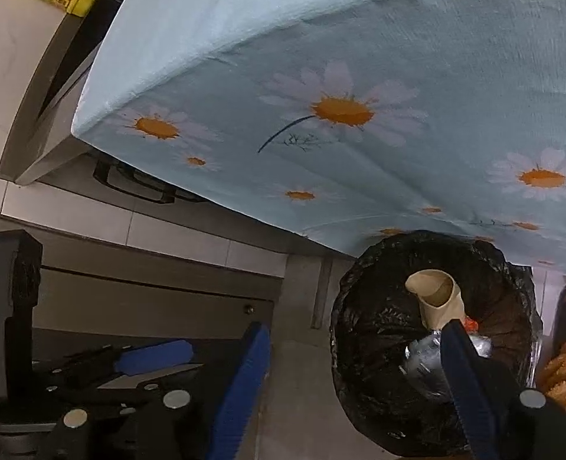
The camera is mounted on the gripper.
What's the range from the camera to the blue daisy cloth at (474, 55)? Write 'can't see it' for anything that's not in the picture.
8 centimetres.
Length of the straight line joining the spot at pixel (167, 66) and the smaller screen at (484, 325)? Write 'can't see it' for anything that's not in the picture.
can't see it
Find the bin. Give the pixel, then the depth in centimetres. Write 'can't see it' for anything that's not in the picture.
(386, 321), 46 centimetres
